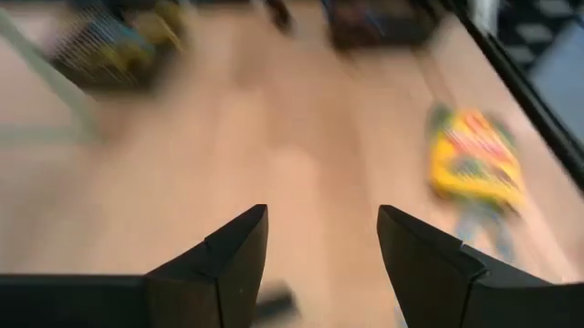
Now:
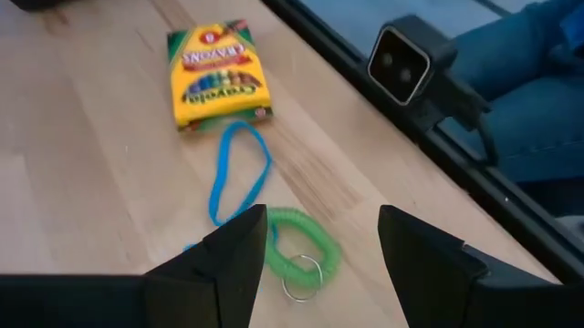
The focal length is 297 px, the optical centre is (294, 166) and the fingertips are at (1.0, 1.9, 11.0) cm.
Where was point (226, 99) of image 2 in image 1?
[480, 184]
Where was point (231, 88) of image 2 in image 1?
[487, 177]
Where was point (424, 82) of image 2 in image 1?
out of view
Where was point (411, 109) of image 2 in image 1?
out of view
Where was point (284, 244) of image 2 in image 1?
out of view
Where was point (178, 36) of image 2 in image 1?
[446, 112]
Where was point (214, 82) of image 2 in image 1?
[472, 165]
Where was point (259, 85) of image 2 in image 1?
[514, 186]
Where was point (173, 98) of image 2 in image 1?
[434, 162]
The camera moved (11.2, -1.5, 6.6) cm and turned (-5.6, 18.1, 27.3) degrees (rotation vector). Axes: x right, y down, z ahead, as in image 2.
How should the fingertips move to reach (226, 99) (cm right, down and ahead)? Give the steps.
Same point in image 1: (480, 184)
Lens distortion: small
Corrected for the turn = (480, 184) rotated by (5.6, -18.1, -27.3) degrees = (355, 98)
Parallax in x = 355 - 226 = 129 px
Pixels from centre = 355 - 294 = 61 px
Depth = (focal length * move right - pixels from centre * move ahead) / parallax = (297 * 11.2 - 61 * 6.6) / 129 = (3326.4 - 402.6) / 129 = 2923.8 / 129 = 22.7 cm
Right of the camera = (x - centre x) * depth / focal length = (226 - 294) * 22.7 / 297 = -5.2 cm
Down from the camera = (y - centre y) * depth / focal length = (99 - 166) * 22.7 / 297 = -5.1 cm
Offset = (right, down, depth) - fingertips = (-5.2, -5.1, 22.7) - (1.0, 1.9, 11.0) = (-6.2, -7.0, 11.7) cm
Would the fingertips close on that exact spot? no
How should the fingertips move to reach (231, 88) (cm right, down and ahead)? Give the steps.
Same point in image 1: (487, 177)
Lens distortion: small
Corrected for the turn = (487, 177) rotated by (5.6, -18.1, -27.3) degrees = (357, 90)
Parallax in x = 357 - 231 = 126 px
Pixels from centre = 357 - 294 = 63 px
Depth = (focal length * move right - pixels from centre * move ahead) / parallax = (297 * 11.2 - 63 * 6.6) / 126 = (3326.4 - 415.8) / 126 = 2910.6 / 126 = 23.1 cm
Right of the camera = (x - centre x) * depth / focal length = (231 - 294) * 23.1 / 297 = -4.9 cm
Down from the camera = (y - centre y) * depth / focal length = (88 - 166) * 23.1 / 297 = -6.1 cm
Offset = (right, down, depth) - fingertips = (-4.9, -6.1, 23.1) - (1.0, 1.9, 11.0) = (-5.9, -8.0, 12.1) cm
Would the fingertips close on that exact spot? no
